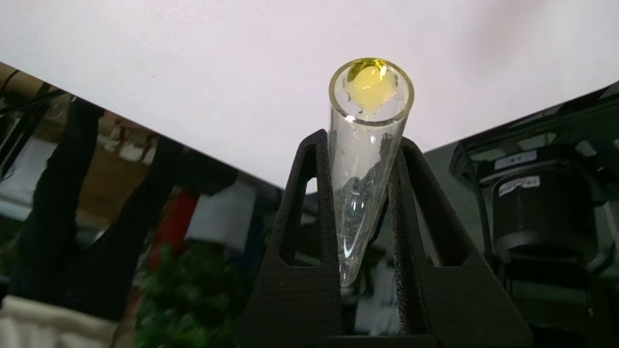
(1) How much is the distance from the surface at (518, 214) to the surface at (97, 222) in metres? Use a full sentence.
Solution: Measured in 3D, the distance from the surface at (518, 214) to the surface at (97, 222) is 2.345 meters.
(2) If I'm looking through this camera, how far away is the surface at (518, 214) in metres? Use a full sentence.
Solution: The surface at (518, 214) appears at a camera distance of 0.339 meters.
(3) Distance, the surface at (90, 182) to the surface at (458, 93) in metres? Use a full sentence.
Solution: Going straight from the surface at (90, 182) to the surface at (458, 93) covers 2.312 meters.
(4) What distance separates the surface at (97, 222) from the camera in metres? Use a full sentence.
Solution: Along the camera's viewing axis, the surface at (97, 222) is 2.238 meters out.
